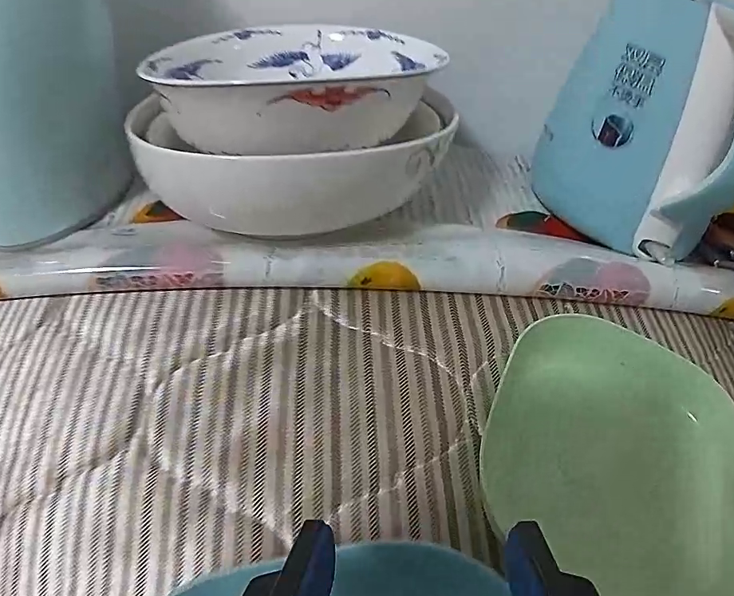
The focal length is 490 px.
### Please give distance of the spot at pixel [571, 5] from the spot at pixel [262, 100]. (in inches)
About 11.1 in apart.

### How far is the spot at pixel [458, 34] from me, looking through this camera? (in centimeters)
About 35.1 cm.

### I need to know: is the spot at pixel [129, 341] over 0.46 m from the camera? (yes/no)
No.

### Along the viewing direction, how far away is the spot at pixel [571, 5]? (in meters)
Somewhere near 0.327 m.

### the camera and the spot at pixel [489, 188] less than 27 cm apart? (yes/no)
No.

